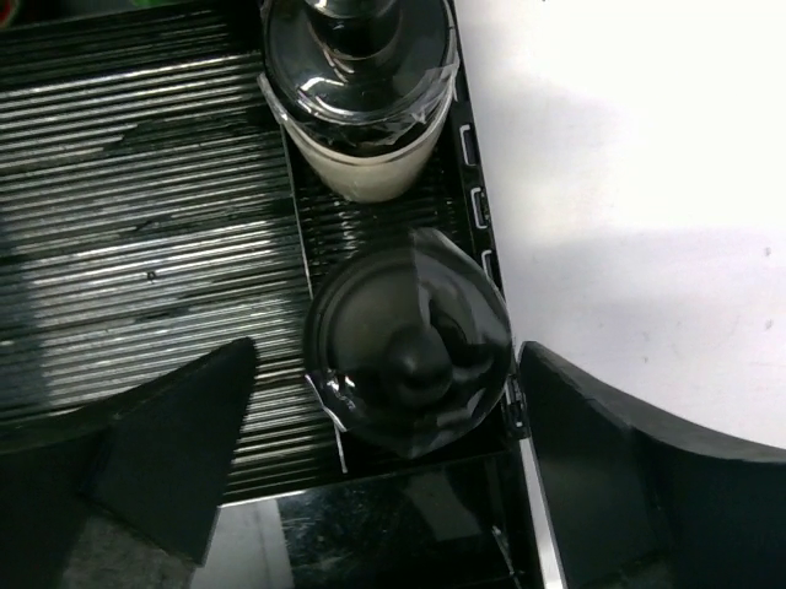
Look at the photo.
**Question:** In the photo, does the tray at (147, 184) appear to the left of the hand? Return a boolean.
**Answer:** True

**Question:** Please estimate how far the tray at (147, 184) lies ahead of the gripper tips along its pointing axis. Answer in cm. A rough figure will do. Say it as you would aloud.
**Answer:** Eleven centimetres.

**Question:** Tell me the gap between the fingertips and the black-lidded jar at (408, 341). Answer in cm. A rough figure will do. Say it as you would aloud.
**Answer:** Four centimetres.

